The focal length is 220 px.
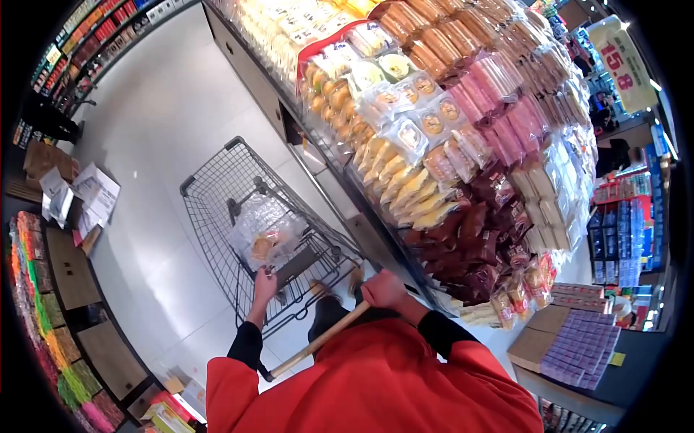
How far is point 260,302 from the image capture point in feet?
1.82

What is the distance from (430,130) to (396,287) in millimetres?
418

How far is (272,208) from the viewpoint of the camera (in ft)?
3.49

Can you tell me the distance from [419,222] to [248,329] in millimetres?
534

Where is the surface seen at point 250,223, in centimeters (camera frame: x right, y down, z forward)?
(-47.7, 3.8, 104.7)

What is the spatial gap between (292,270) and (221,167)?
58.9cm

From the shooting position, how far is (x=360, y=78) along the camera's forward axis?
47.0 cm

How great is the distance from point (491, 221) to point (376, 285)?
36.6 centimetres

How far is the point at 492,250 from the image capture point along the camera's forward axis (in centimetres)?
48.4

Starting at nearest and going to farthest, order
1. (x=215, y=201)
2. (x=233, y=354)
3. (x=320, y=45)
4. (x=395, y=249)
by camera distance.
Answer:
(x=233, y=354), (x=320, y=45), (x=395, y=249), (x=215, y=201)

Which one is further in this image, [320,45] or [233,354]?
[320,45]

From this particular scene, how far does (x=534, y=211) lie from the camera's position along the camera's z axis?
1.459 feet

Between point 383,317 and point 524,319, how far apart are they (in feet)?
1.70

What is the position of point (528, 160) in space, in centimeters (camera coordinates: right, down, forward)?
(46.0, -13.9, 40.7)

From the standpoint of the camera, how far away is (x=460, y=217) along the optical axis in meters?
0.55

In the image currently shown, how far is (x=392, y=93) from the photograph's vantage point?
447 mm

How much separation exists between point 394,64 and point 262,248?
89.2 cm

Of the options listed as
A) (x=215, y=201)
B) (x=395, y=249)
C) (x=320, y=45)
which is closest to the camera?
(x=320, y=45)

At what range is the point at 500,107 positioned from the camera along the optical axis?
40.7 centimetres

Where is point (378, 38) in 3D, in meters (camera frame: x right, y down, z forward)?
(0.090, -0.488, 0.463)

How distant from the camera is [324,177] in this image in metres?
1.56

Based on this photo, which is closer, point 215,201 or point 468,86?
point 468,86

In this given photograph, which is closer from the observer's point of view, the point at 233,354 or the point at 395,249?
the point at 233,354
